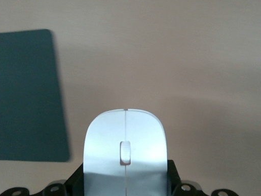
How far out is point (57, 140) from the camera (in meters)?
0.320

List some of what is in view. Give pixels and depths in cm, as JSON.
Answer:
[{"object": "mouse", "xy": [126, 160], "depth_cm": 13.0}]

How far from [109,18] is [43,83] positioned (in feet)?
0.452

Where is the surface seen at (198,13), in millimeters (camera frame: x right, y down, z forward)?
(86, -106, 244)

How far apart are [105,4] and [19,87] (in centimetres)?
18.1

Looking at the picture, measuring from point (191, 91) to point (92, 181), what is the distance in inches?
7.32

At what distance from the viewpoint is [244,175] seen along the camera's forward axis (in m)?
0.277

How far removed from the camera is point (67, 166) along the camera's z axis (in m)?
0.329

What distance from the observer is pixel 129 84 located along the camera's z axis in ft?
0.919

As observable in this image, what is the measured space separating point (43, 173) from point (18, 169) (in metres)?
0.046

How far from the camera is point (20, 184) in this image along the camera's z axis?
0.355 meters

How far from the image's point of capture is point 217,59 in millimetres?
252

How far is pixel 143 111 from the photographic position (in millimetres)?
136

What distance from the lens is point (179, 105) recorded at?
27.3 centimetres

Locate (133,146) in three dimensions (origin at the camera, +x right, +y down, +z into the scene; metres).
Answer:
(0.002, 0.032, 0.130)

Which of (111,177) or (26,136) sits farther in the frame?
(26,136)

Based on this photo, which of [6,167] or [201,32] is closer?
[201,32]

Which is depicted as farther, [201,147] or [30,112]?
[30,112]
